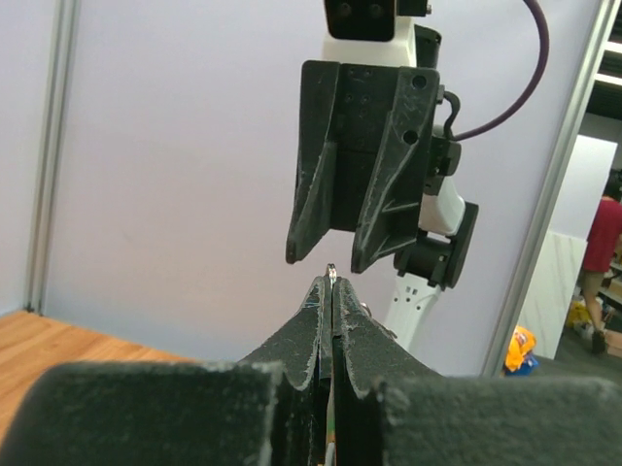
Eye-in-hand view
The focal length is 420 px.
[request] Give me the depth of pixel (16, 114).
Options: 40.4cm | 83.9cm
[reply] 83.9cm
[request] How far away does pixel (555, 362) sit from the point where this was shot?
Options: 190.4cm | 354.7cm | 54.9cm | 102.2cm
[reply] 354.7cm
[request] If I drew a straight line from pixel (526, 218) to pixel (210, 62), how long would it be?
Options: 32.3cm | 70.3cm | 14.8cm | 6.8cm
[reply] 70.3cm
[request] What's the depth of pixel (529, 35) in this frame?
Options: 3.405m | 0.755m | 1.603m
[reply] 0.755m
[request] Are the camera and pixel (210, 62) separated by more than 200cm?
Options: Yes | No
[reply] No
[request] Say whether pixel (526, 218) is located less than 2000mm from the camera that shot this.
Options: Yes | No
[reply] Yes
